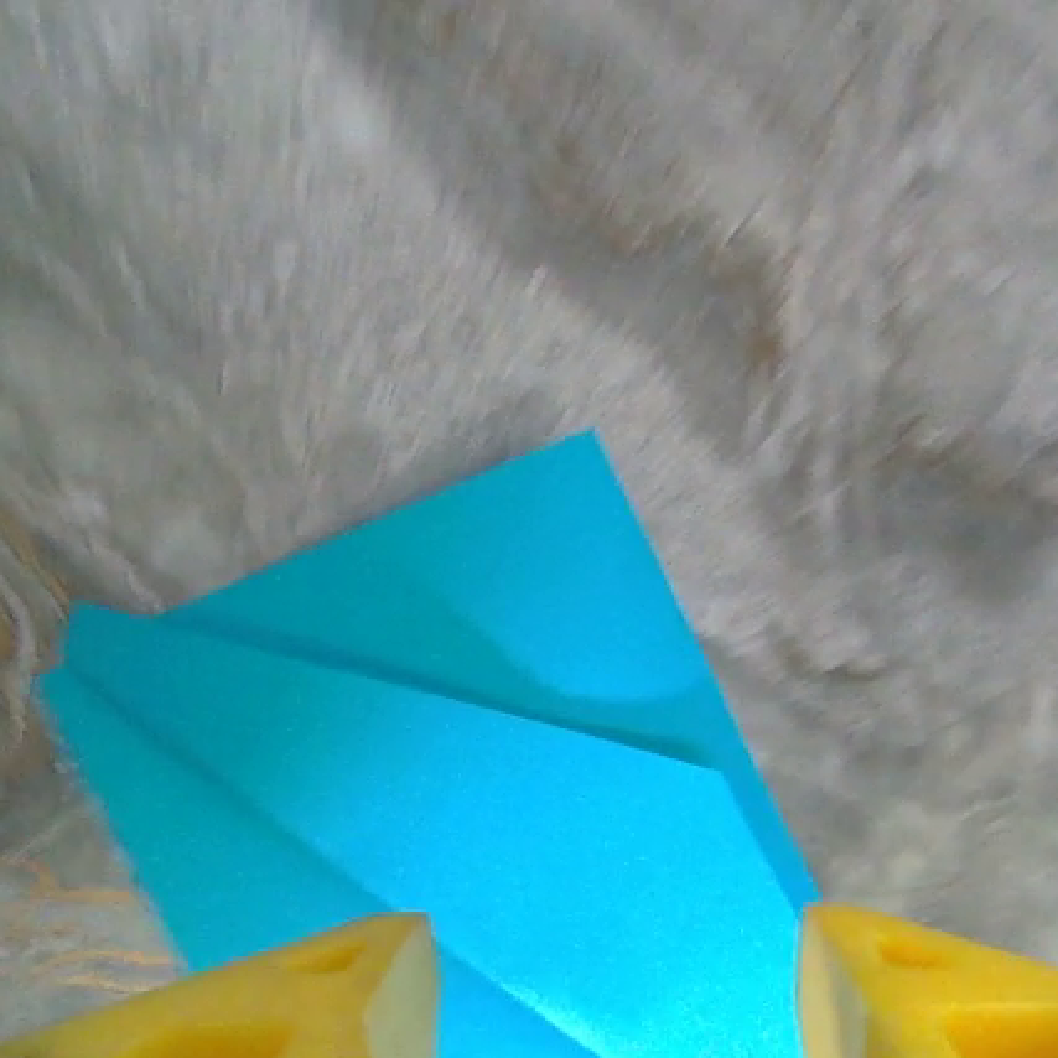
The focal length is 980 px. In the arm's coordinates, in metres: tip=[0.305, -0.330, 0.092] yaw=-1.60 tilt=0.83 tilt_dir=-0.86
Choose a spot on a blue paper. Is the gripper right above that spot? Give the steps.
Blue paper: pixel (454, 712)
Where the gripper would land: (312, 849)
Error right in the image ≈ 0.024 m
Error up in the image ≈ 0.021 m
Image right, in the arm's axes = (cos(yaw), sin(yaw)) = (cos(-1.60), sin(-1.60)) = (-0.029, -1.000)
Image up, in the arm's axes = (-sin(yaw), cos(yaw)) = (1.000, -0.029)
Move = error right × image right + error up × image up = 0.024 × (-0.029, -1.000) + 0.021 × (1.000, -0.029) = (0.020, -0.025) m
Goal = tip + move = (0.305, -0.330) + (0.020, -0.025) = (0.325, -0.355) m
Distance to move = √(0.020² + (-0.025)²) = 0.032 m
Lined up (within 0.02 m)? 0.032 ≥ 0.02, so no
